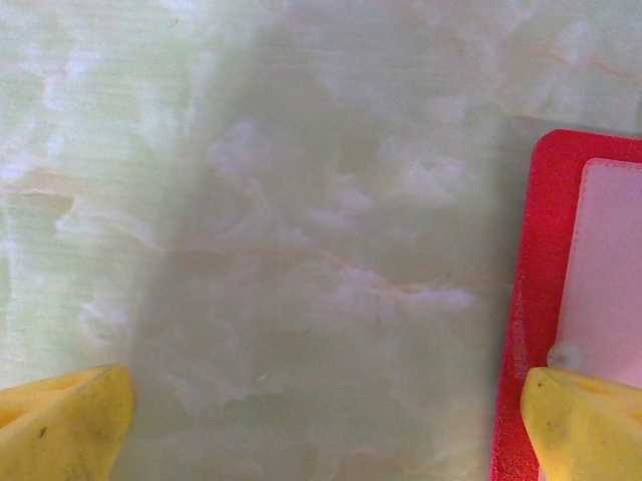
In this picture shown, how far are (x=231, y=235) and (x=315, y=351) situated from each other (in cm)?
3.5

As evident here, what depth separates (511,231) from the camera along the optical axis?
10.0 centimetres

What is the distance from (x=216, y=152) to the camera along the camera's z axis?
0.098 metres

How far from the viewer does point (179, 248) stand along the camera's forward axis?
97 mm

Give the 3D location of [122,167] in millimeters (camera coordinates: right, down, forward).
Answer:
(-49, -18, 97)

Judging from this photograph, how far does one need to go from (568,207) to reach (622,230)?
1.5cm

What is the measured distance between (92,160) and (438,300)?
0.093 meters

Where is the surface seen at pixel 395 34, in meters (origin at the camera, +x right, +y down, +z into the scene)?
(0.019, -0.053, 0.101)

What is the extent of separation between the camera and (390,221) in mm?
99

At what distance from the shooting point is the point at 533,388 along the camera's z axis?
3.45 inches

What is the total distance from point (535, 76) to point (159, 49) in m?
0.097

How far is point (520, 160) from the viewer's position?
0.101 m

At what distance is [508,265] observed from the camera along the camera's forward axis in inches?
3.94

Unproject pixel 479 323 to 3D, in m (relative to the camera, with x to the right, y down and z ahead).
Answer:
(0.040, 0.021, 0.099)

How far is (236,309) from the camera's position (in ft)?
0.318

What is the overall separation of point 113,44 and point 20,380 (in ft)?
0.281

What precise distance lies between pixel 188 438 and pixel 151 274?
0.135ft

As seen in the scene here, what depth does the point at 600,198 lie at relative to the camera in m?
0.094
